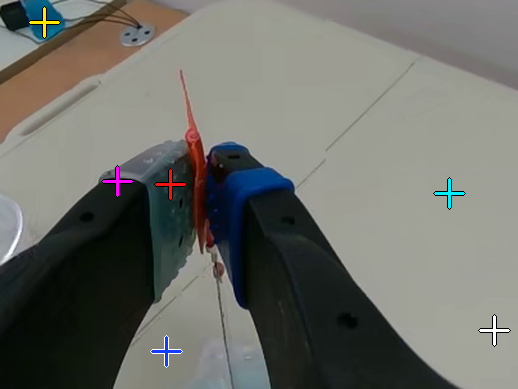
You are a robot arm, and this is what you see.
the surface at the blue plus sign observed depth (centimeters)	34.8
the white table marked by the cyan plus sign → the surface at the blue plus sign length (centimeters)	23.7
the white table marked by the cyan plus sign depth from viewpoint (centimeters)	38.7
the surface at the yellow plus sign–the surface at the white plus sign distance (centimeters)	97.6
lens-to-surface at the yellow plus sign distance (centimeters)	97.7
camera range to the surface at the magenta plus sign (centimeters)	10.1
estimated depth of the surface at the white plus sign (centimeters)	32.3
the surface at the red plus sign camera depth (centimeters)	11.2
